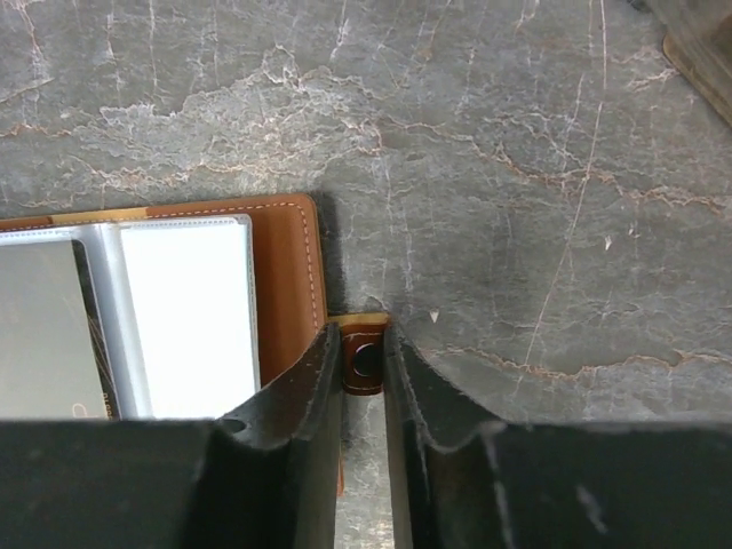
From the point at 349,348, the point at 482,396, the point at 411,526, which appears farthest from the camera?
the point at 482,396

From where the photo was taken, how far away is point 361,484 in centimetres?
18.2

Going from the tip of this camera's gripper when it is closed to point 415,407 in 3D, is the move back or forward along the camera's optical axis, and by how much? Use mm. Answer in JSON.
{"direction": "back", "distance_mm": 66}

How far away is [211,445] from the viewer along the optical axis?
3.6cm

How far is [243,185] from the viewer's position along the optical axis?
165 mm

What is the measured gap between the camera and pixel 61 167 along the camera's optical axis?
175 mm

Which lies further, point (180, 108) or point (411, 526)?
point (180, 108)

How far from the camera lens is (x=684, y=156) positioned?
0.140 m

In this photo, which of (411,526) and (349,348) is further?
(349,348)

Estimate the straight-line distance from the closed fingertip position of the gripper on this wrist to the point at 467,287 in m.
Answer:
0.037

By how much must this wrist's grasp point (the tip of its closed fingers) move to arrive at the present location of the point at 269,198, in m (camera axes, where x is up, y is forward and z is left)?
(0.042, 0.011, 0.030)

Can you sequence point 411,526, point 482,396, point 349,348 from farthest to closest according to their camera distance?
1. point 482,396
2. point 349,348
3. point 411,526

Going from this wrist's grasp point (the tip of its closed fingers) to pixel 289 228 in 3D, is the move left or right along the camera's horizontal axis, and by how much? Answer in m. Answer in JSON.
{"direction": "left", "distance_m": 0.024}

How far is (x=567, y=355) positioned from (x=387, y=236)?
0.228 feet

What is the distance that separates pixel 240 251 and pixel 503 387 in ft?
0.319

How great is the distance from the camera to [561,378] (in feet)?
0.524

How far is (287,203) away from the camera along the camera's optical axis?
6.24 inches

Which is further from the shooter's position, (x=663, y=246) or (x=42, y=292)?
(x=42, y=292)

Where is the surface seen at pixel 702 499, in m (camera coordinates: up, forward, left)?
(-0.014, 0.031, -0.021)

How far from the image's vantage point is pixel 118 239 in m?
0.167

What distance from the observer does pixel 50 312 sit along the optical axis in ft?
0.571

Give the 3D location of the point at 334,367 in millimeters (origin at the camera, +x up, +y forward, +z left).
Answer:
(-20, 107, 7)

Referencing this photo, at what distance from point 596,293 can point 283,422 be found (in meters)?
0.114

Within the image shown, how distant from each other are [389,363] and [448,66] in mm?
90

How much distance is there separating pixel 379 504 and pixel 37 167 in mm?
175

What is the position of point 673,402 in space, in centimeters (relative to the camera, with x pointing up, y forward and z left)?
(-4.0, 15.5, -9.7)
